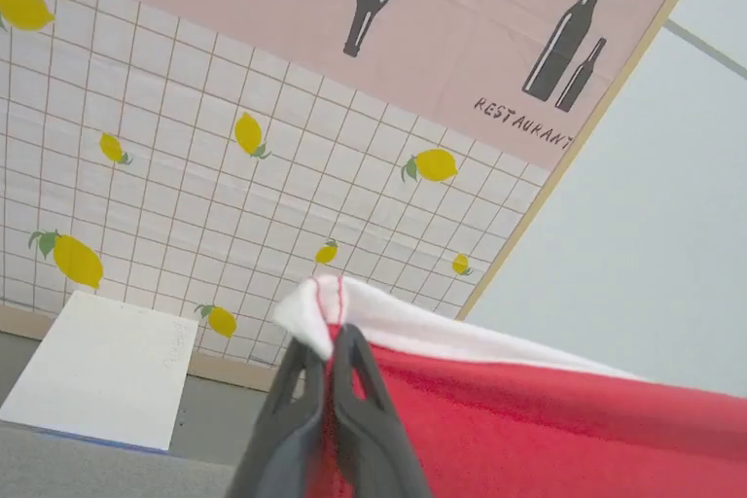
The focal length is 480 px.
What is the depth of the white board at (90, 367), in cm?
69.5
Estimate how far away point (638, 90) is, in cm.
84.7
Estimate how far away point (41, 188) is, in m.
0.715
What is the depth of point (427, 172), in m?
0.736
